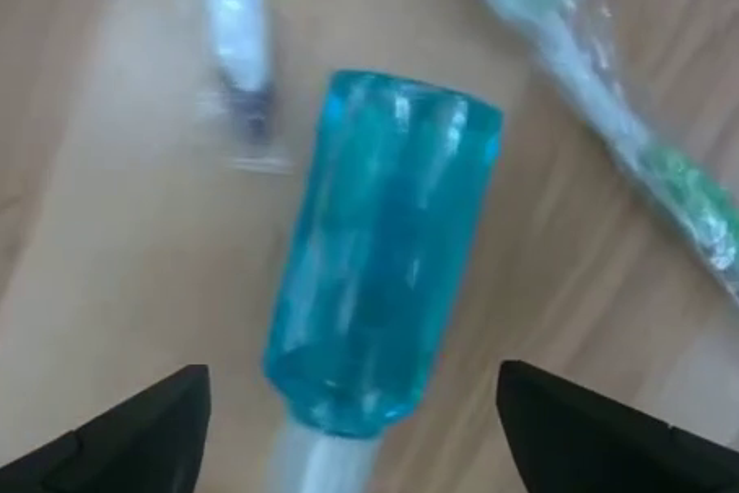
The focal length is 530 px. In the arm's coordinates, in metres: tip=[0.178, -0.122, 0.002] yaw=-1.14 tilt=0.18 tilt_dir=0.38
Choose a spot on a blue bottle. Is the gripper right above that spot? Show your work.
Blue bottle: at (383, 254)
Spot straight below the gripper: (361, 376)
Error right in the image ≈ 0.003 m
Error up in the image ≈ 0.026 m
Image right, in the arm's axes = (cos(yaw), sin(yaw)) = (cos(-1.14), sin(-1.14)) = (0.418, -0.909)
Image up, in the arm's axes = (-sin(yaw), cos(yaw)) = (0.909, 0.418)
Move = error right × image right + error up × image up = 0.003 × (0.418, -0.909) + 0.026 × (0.909, 0.418) = (0.025, 0.008) m
Target = tip + move = (0.178, -0.122) + (0.025, 0.008) = (0.203, -0.114) m
Length of the move = √(0.025² + 0.008²) = 0.026 m
Lined up (within 0.02 m)? 0.026 ≥ 0.02, so no
